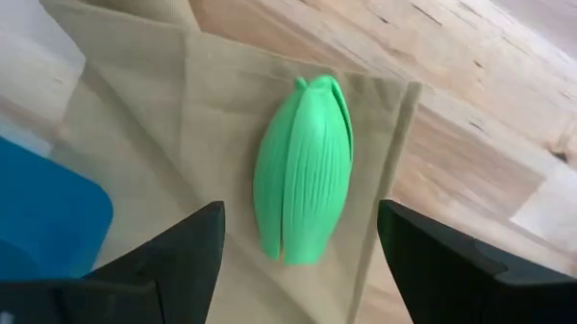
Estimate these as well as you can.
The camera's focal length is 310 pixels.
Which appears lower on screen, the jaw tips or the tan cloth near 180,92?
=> The jaw tips
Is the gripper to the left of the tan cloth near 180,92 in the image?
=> No
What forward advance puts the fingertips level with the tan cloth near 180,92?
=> 2.7 inches
